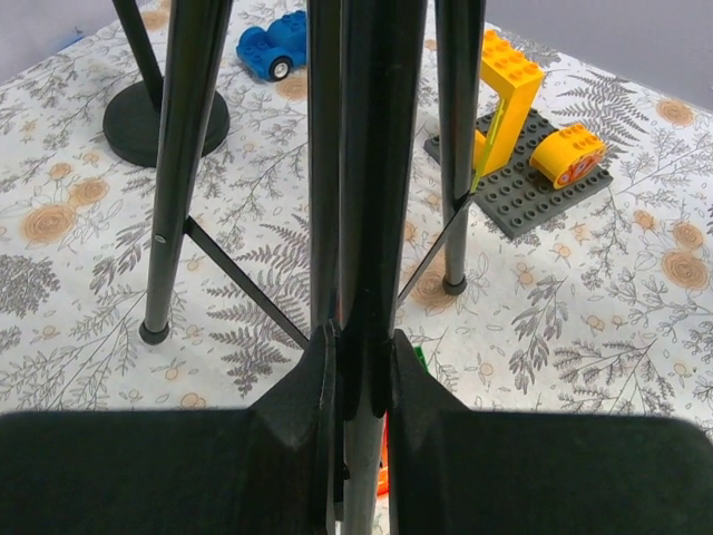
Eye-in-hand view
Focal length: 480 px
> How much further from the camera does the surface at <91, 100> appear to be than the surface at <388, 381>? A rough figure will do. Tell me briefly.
Around 36 cm deeper.
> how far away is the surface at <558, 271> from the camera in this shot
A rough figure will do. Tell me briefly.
39 cm.
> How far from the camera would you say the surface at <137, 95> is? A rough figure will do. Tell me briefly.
It's roughly 46 cm from the lens.
